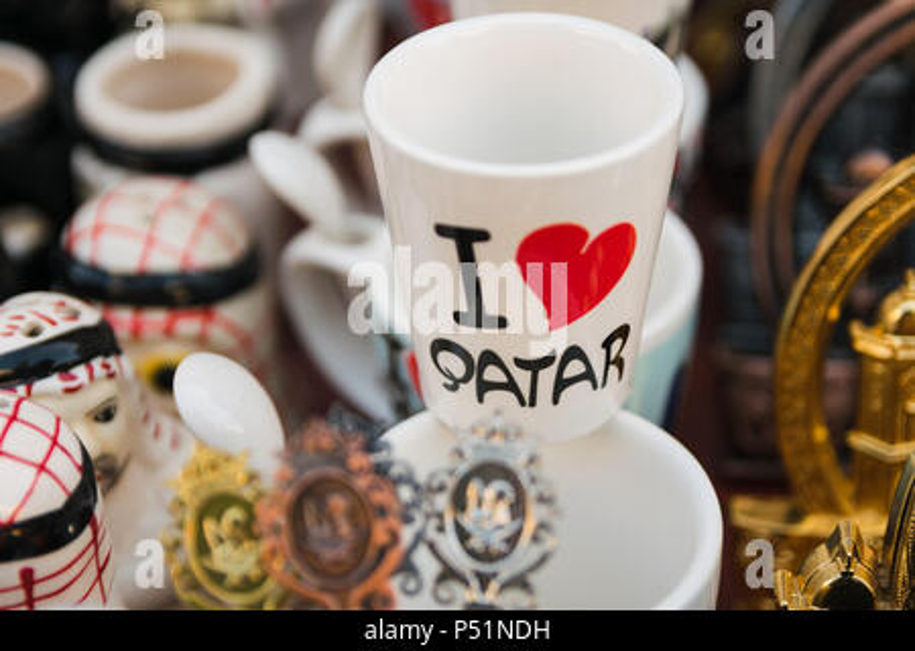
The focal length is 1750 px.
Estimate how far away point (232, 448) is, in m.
0.40
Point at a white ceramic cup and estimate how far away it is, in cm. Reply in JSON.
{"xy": [527, 210], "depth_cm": 36.7}
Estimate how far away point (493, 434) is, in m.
0.39
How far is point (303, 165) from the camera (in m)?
0.50
